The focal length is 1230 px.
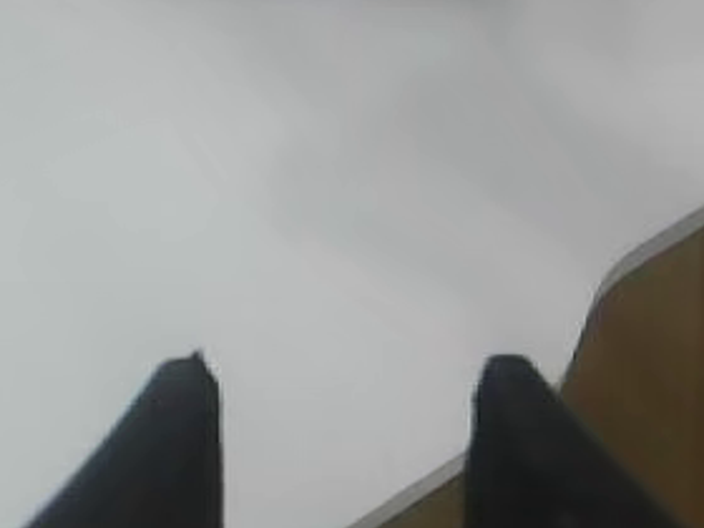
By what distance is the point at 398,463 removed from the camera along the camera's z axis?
411 millimetres

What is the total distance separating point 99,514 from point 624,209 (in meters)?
0.392

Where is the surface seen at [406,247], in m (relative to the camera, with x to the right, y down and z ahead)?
(0.020, -0.006, 0.452)

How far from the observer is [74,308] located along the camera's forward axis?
0.438 metres

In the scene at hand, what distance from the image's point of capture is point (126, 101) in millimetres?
485

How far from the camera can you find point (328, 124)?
0.481m

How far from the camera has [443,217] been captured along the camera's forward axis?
18.06 inches

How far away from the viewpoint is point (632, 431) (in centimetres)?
124.5

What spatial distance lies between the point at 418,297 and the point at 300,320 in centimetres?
4.3

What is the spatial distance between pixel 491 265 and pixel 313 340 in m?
0.070

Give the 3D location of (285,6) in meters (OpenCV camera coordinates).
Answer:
(-0.028, -0.109, 0.513)

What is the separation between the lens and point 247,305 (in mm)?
440

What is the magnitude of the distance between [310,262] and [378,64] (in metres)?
0.097

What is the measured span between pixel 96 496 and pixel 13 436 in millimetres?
337

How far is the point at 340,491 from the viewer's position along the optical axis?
16.01 inches

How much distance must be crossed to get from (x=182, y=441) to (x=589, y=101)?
41.0cm

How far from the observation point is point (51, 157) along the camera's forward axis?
1.542ft

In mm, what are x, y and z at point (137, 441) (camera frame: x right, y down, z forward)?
(-17, 14, 101)
